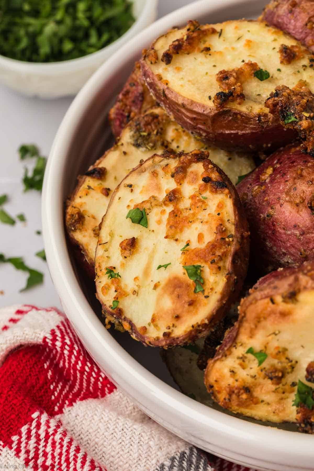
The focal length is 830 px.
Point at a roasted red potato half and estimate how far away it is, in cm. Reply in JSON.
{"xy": [171, 249], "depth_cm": 21.9}
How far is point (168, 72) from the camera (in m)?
0.231
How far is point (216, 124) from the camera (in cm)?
22.6
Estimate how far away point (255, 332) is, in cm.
20.1
